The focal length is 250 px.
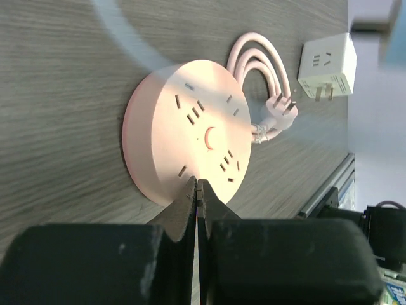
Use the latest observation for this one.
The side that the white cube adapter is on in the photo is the right.
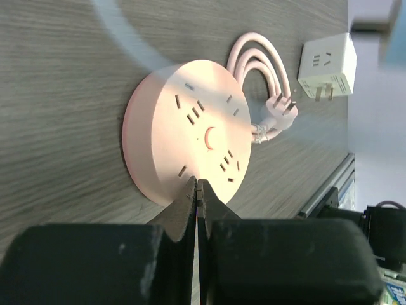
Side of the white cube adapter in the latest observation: right.
